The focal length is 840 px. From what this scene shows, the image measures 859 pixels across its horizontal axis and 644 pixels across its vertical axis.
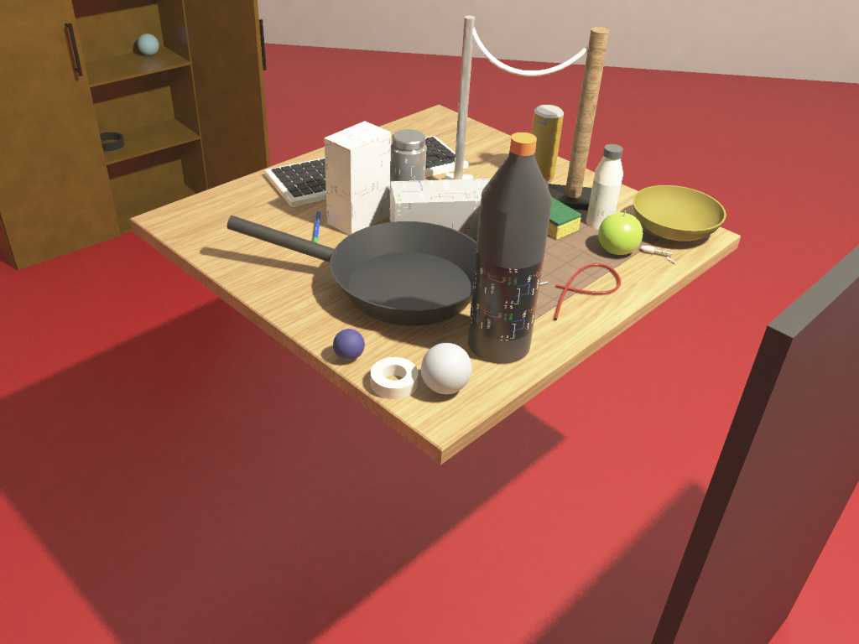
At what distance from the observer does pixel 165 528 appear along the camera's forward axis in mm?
1858

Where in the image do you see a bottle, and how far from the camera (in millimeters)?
(606,186), 1386 millimeters

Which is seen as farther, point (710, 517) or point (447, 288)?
point (447, 288)

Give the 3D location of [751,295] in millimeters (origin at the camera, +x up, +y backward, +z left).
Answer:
(85, -2685, -1031)

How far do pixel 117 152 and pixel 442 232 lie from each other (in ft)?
5.798

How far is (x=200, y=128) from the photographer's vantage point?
2.810 meters

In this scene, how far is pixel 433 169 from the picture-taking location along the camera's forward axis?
5.116 feet

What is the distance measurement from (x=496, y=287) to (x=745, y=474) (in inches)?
17.42

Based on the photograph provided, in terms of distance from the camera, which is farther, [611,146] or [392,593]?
[392,593]

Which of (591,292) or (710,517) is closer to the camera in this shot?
(710,517)

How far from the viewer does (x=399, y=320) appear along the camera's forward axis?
3.890 feet

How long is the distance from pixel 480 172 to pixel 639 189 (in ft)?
5.913

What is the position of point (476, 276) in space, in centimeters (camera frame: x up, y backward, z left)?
(6.0, -109.2, -6.1)

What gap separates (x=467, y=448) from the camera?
2.094 metres

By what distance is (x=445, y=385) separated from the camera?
1053mm

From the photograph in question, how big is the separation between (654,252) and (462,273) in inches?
13.18

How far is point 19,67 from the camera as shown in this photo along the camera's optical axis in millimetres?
2326

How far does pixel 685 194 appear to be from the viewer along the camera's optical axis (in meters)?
1.479
